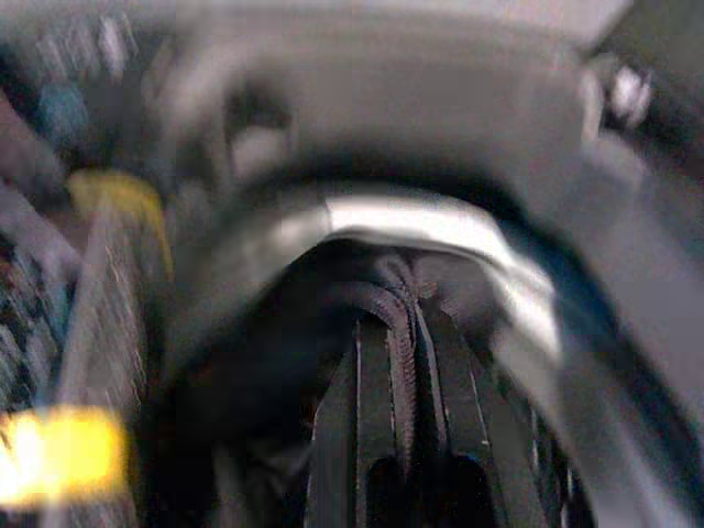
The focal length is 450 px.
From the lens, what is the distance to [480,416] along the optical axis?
0.230 feet

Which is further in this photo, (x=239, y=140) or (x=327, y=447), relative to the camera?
(x=239, y=140)

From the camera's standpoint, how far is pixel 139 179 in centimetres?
18.9

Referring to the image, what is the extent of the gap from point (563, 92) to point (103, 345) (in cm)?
30.0

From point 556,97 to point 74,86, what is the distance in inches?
11.08

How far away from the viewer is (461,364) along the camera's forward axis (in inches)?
3.12

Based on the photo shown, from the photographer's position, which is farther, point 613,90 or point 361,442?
point 613,90

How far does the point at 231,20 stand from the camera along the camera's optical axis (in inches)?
9.44

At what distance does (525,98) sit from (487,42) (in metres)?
0.047

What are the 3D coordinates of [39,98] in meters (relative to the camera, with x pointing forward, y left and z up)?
(0.204, 0.144, 0.074)

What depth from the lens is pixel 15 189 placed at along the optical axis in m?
0.164

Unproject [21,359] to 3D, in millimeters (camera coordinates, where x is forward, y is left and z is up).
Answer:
(120, 89, -27)

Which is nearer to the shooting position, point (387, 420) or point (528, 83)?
point (387, 420)

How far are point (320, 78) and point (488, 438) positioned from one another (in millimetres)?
238

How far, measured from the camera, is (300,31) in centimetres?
24.9

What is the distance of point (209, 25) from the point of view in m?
0.237

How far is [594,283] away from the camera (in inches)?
11.97
